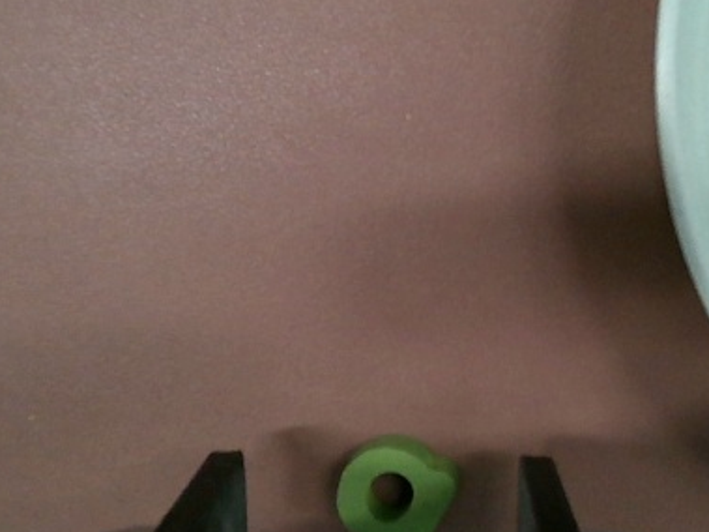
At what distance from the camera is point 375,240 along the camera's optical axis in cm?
16.3

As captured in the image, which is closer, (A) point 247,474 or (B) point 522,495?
(B) point 522,495

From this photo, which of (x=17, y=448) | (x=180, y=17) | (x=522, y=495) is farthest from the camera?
(x=17, y=448)

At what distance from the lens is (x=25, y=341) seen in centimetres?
18.2

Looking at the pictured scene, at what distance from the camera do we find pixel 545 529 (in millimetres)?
124

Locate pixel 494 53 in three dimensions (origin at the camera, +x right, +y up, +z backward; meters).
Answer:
(0.030, 0.046, -0.151)

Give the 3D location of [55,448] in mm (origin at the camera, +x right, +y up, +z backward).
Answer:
(-71, -44, -185)

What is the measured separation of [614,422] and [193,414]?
3.84 inches

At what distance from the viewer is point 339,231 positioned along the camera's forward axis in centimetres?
16.4

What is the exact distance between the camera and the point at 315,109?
0.161 meters

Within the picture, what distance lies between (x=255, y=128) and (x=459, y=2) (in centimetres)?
5.3

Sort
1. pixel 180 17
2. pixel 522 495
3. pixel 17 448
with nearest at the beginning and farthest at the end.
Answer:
pixel 522 495
pixel 180 17
pixel 17 448

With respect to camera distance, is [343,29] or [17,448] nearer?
[343,29]

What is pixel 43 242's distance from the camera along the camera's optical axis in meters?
0.177

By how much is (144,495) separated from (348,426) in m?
0.053

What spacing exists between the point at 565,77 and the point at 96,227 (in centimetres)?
11.2

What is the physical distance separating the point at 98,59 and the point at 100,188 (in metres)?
0.029

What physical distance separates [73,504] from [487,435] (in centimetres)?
10.2

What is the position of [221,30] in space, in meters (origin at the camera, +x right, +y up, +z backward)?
(-0.029, 0.052, -0.162)

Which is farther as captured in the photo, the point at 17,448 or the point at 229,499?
the point at 17,448

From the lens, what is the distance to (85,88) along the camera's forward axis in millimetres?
169

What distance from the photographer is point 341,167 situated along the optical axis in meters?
0.162

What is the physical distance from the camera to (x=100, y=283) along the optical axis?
6.93 inches
